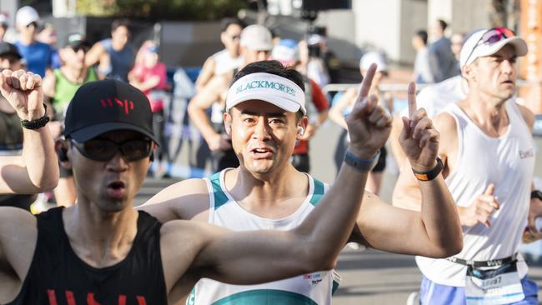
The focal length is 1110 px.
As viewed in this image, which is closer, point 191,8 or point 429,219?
point 429,219

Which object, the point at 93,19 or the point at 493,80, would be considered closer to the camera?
the point at 493,80

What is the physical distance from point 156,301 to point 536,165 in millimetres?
8022

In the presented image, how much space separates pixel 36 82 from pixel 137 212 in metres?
1.16

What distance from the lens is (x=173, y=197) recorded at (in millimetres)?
4297

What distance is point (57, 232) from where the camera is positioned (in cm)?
320

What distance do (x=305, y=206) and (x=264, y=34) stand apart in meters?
5.10

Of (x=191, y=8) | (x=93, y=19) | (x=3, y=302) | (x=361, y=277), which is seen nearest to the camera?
(x=3, y=302)

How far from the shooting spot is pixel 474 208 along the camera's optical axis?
5242 mm

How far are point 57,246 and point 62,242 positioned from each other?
2cm

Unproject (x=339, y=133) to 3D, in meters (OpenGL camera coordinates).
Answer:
(0.82, 0.22, -13.30)

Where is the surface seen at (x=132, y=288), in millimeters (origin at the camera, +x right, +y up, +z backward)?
(-388, -383, -3121)

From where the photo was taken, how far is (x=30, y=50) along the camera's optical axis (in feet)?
45.5

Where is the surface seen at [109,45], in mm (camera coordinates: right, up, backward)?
(-2430, 1613, -16719)

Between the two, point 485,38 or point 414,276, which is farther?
point 414,276

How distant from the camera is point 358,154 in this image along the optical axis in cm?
308

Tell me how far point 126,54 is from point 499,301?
1153 cm

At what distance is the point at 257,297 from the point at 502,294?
202cm

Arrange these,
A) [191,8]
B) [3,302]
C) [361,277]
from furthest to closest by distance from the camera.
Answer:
1. [191,8]
2. [361,277]
3. [3,302]

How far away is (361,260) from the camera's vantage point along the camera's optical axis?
33.8 feet

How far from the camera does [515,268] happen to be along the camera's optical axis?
19.0ft

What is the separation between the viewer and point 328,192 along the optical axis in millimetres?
3148

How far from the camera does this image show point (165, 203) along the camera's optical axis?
4.23 metres
